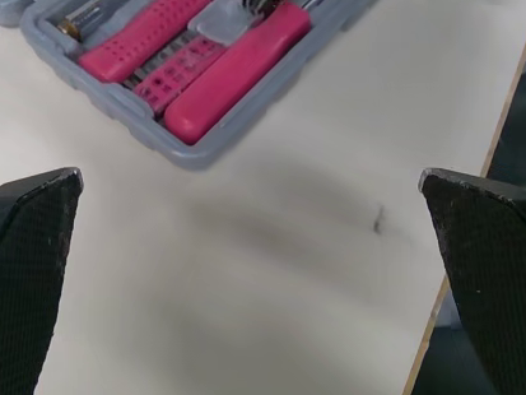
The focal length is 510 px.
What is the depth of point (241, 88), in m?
0.225
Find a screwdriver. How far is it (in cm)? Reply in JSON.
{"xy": [255, 52], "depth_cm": 23.2}
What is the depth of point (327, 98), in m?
0.244
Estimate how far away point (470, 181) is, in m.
0.090
